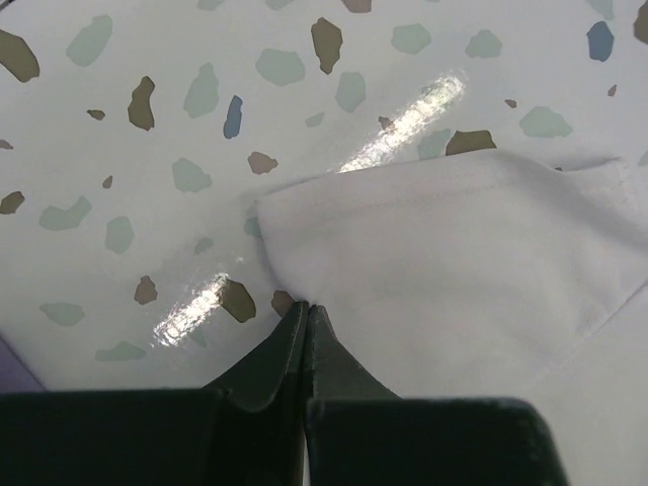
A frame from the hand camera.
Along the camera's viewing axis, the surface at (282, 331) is 11.1 centimeters out.
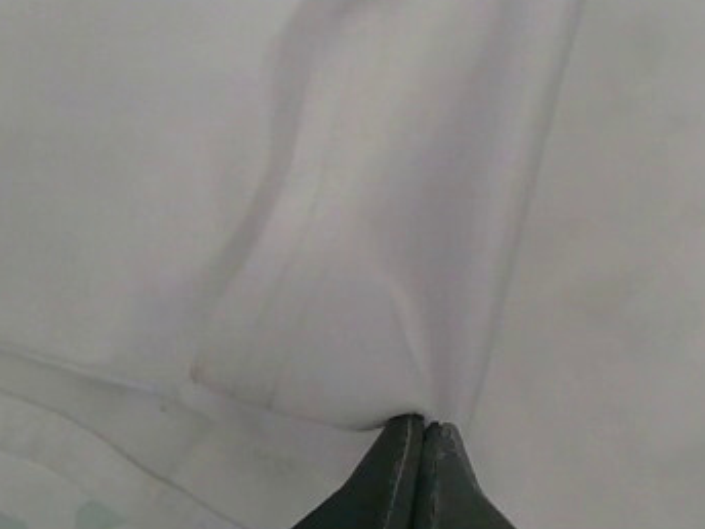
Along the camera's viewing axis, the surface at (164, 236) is 20.6 centimeters out.
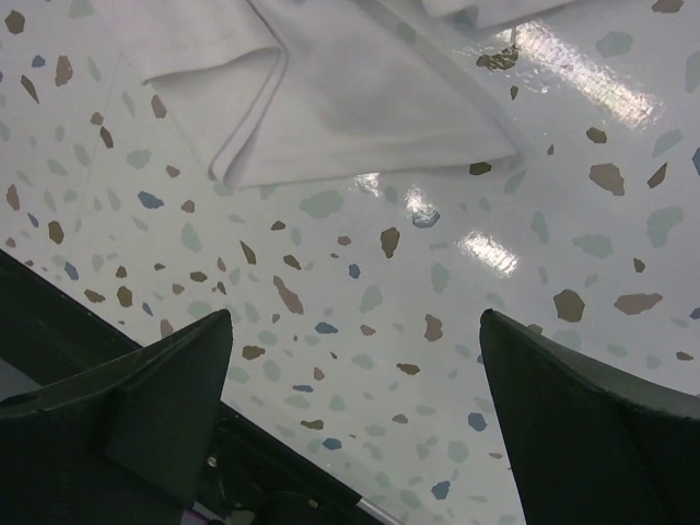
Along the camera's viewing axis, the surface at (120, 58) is 25.8 centimeters out.
